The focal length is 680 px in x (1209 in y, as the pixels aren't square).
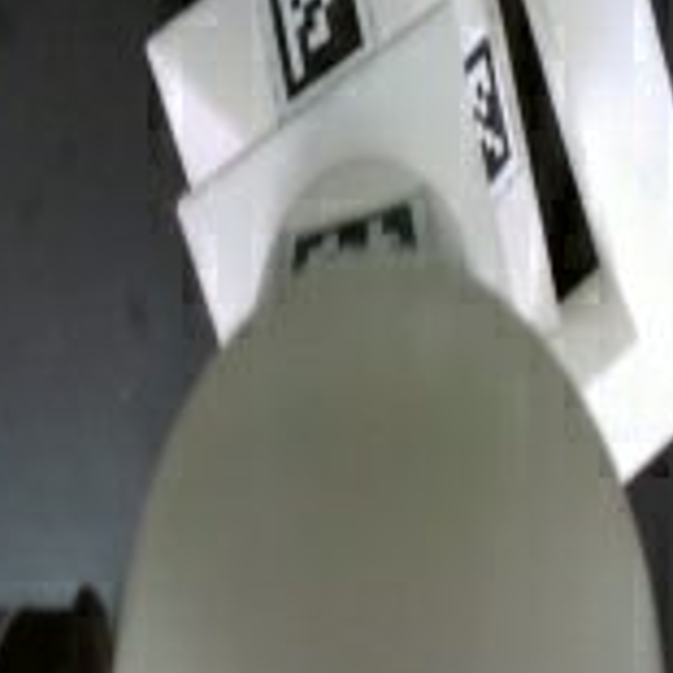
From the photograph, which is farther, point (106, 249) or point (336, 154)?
point (106, 249)

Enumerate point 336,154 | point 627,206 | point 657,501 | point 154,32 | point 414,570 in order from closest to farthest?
point 414,570 < point 336,154 < point 627,206 < point 154,32 < point 657,501

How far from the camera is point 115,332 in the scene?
0.672ft

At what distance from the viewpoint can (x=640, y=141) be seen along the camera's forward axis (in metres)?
0.158

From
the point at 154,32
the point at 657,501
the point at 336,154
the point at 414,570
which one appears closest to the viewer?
the point at 414,570

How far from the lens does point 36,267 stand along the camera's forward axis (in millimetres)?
201

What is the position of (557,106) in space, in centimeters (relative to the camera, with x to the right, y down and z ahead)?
(5.5, -3.2, 16.7)

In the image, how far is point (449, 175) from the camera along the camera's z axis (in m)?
0.126

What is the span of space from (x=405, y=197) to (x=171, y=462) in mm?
56

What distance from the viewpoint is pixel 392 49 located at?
12.2 cm

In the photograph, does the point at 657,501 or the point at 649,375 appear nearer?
the point at 649,375

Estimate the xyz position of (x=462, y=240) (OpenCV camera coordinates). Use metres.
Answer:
(0.022, -0.010, 0.121)

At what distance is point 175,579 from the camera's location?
0.072m

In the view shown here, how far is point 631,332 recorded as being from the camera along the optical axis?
170 millimetres

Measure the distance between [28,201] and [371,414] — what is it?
15.6cm

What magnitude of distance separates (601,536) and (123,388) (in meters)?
0.167

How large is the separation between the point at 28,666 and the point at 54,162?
0.134m

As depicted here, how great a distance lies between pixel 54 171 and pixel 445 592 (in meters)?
0.159

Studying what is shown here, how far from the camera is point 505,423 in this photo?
70 mm

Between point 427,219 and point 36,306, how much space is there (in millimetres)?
138

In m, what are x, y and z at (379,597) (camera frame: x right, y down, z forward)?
(0.004, 0.015, 0.069)

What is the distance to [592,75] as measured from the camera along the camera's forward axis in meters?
0.154

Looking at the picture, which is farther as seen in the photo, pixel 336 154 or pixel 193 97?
pixel 193 97
